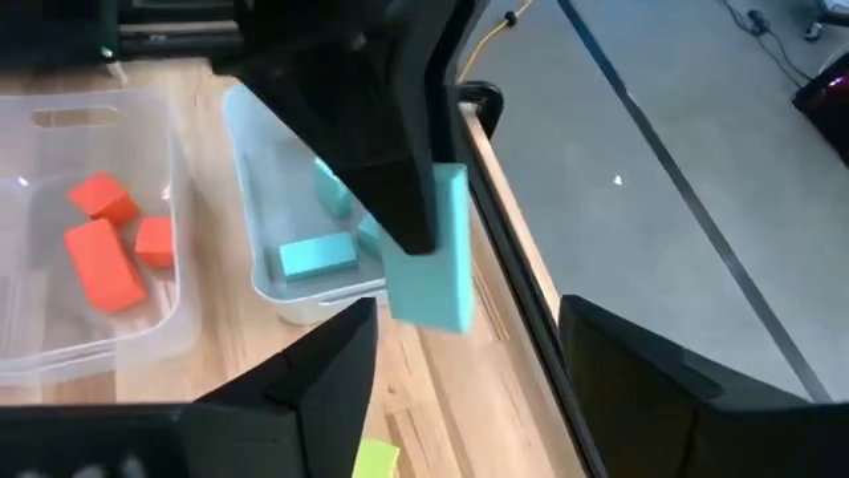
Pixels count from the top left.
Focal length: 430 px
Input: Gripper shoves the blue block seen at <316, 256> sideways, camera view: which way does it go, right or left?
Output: left
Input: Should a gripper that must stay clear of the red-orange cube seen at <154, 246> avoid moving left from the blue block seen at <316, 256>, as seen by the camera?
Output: yes
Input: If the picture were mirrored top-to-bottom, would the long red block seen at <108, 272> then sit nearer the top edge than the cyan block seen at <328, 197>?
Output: yes
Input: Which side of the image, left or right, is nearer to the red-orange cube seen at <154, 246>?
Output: left
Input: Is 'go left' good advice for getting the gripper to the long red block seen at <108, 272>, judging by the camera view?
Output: yes
